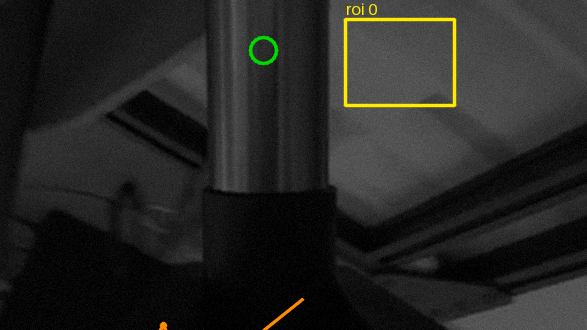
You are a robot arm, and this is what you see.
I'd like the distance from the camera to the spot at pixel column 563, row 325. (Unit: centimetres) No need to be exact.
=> 40 cm
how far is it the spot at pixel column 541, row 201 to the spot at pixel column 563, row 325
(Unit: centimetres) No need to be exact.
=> 12 cm
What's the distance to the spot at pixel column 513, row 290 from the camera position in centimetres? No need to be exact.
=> 39 cm
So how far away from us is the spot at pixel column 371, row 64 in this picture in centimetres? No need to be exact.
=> 30 cm
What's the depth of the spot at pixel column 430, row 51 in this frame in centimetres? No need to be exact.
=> 29 cm
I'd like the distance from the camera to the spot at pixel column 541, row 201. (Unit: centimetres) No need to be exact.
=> 33 cm
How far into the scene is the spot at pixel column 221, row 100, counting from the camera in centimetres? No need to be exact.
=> 9 cm
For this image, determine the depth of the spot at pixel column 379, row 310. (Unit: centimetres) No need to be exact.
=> 9 cm
